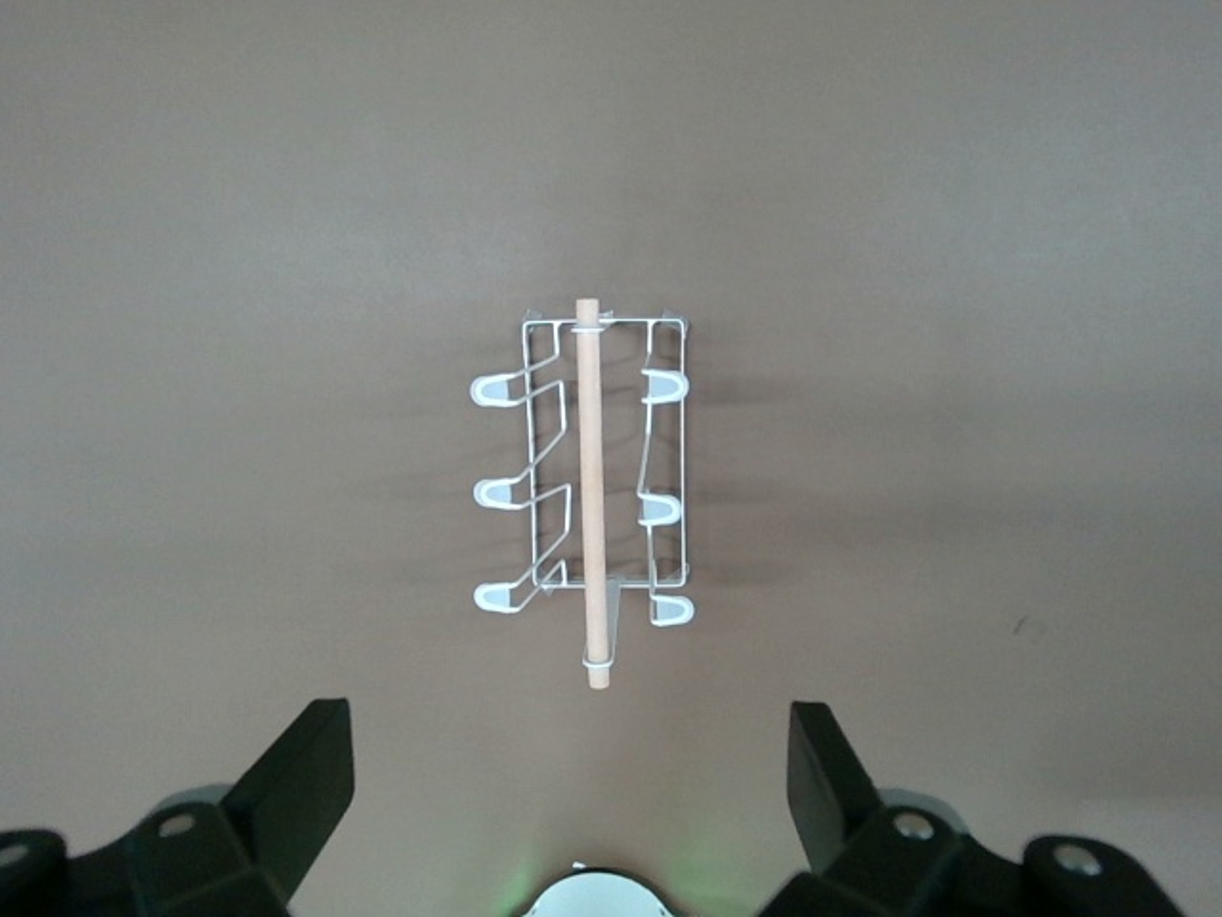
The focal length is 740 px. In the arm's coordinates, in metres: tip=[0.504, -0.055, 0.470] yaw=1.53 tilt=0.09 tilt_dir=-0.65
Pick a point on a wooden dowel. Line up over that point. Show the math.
Wooden dowel: at (587, 306)
Going straight down, the gripper lands at: (633, 450)
Offset right in the picture ≈ -0.020 m
Offset up in the picture ≈ 0.111 m
Picture right, in the arm's axes = (cos(yaw), sin(yaw)) = (cos(1.53), sin(1.53)) = (0.041, 0.999)
Picture up, in the arm's axes = (-sin(yaw), cos(yaw)) = (-0.999, 0.041)
Move = offset right × picture right + offset up × picture up = -0.020 × (0.041, 0.999) + 0.111 × (-0.999, 0.041) = (-0.112, -0.015) m
Goal = tip + move = (0.504, -0.055) + (-0.112, -0.015) = (0.392, -0.070) m
Distance to move = √((-0.112)² + (-0.015)²) = 0.113 m
Lined up already (within 0.02 m)? 0.113 ≥ 0.02, so no
